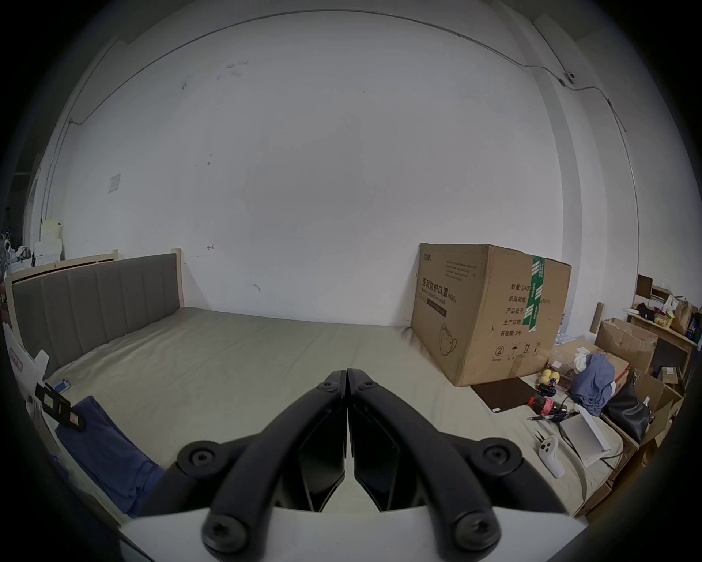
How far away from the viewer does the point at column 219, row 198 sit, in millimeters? 1036 mm
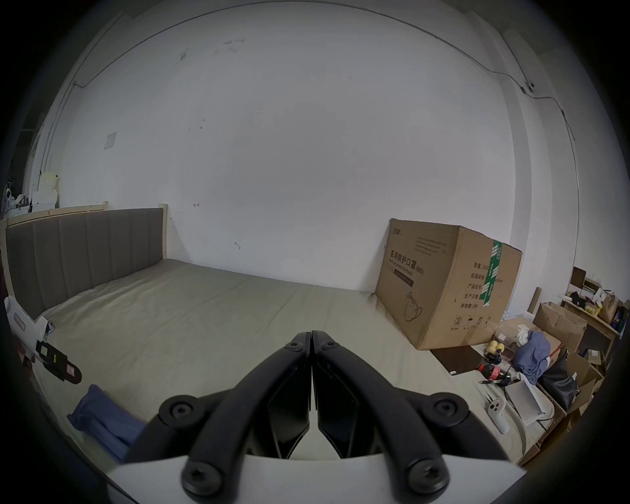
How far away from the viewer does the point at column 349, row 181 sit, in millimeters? 1056 mm
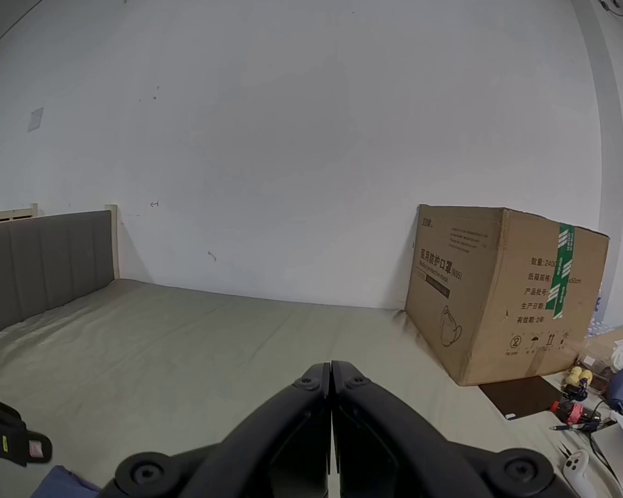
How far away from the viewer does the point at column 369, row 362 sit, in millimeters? 728 mm
